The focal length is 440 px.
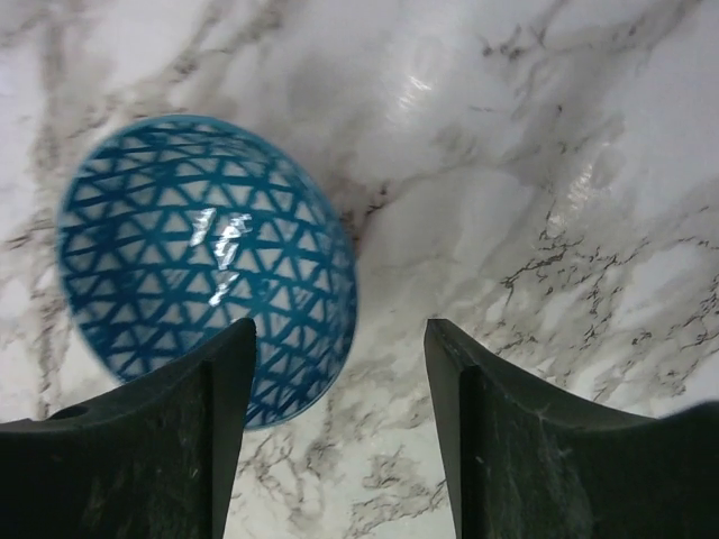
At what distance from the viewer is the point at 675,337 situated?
18.2 centimetres

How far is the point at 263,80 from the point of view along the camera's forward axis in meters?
0.184

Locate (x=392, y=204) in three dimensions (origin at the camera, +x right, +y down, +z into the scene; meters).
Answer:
(0.013, -0.028, 0.189)

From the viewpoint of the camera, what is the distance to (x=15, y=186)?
0.225 metres

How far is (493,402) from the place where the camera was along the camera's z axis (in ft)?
0.261

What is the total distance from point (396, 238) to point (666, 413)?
142mm

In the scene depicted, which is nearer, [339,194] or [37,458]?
[37,458]

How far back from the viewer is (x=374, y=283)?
0.202 m

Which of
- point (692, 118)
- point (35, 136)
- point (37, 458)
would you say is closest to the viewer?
point (37, 458)

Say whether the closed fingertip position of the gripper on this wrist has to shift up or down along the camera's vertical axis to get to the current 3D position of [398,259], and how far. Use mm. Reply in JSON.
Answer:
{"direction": "up", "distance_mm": 23}

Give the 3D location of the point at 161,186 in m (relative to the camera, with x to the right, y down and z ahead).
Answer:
(-0.081, -0.034, 0.178)

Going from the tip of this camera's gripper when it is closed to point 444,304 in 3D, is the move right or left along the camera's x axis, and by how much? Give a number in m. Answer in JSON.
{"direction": "right", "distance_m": 0.044}

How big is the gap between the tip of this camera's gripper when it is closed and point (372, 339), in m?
0.064

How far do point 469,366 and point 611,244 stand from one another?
114 mm

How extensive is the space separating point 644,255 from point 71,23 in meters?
0.264

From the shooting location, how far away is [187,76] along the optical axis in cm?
19.0

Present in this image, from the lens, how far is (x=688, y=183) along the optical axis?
16.5 centimetres

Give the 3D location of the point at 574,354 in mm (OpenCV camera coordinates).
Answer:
(93, 36, 193)

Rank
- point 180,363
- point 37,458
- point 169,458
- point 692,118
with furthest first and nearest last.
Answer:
1. point 692,118
2. point 180,363
3. point 169,458
4. point 37,458

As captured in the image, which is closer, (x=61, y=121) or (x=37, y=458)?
(x=37, y=458)

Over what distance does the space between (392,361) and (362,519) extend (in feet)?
0.334

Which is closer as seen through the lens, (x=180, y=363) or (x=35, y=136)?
(x=180, y=363)

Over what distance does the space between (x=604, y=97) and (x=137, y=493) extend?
0.185 m

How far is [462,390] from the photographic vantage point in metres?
0.098

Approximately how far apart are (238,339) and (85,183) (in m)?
0.085

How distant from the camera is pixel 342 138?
0.185 metres

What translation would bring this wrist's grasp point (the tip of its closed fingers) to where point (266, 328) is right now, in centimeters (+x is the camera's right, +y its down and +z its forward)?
(-3.7, 0.8, 5.3)
